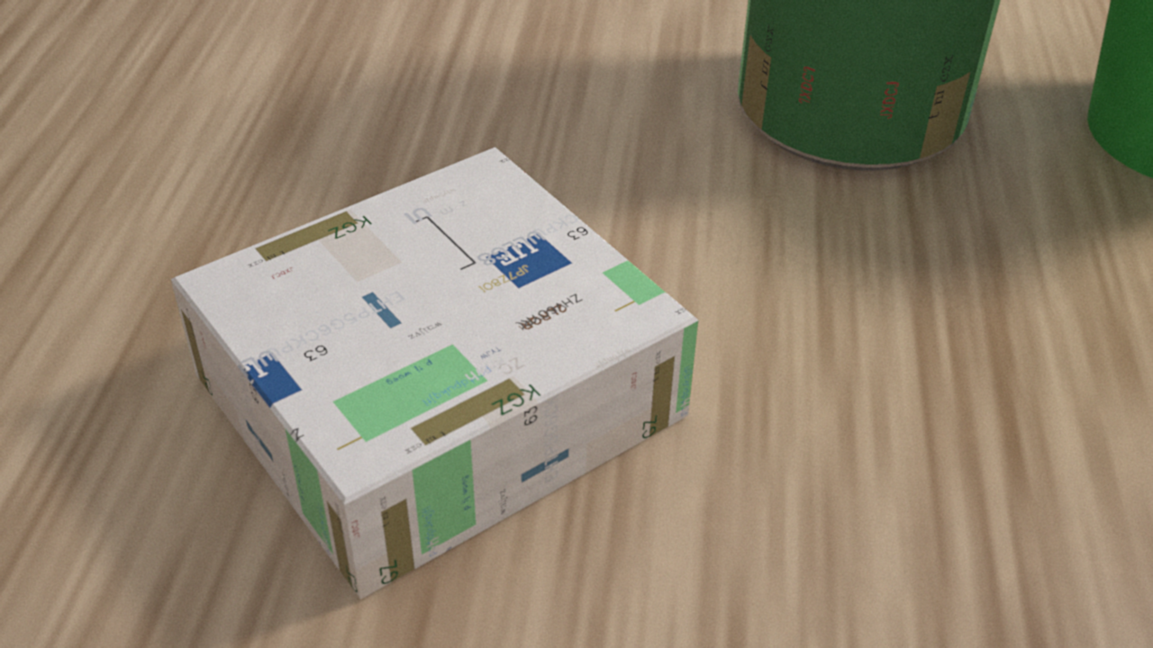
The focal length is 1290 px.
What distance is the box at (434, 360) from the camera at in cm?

The camera sees the box at (434, 360) at a depth of 25.5cm.

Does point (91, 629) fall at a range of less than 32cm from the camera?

Yep.

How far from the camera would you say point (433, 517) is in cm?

The camera is separated from point (433, 517) by 24.8cm.

